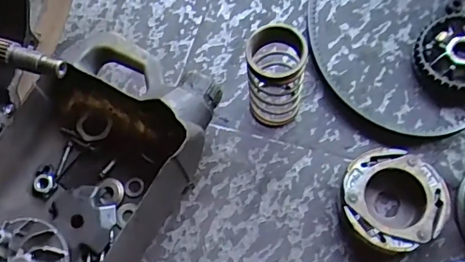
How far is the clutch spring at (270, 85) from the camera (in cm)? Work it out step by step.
Opposite edges: (277, 22), (277, 126)
Actual span ≈ 10.9 cm
Span in pixels = 126 - 22 = 104 px
Focal length ≈ 480 px
Distance = focal length × actual span / span in pixels = 480 × 10.9 / 104 = 50.3 cm
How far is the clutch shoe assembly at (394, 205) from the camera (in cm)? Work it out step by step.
Opposite edges: (340, 199), (450, 199)
Actual span ≈ 11.5 cm
Span in pixels = 450 - 340 = 110 px
Distance = focal length × actual span / span in pixels = 480 × 11.5 / 110 = 50.2 cm
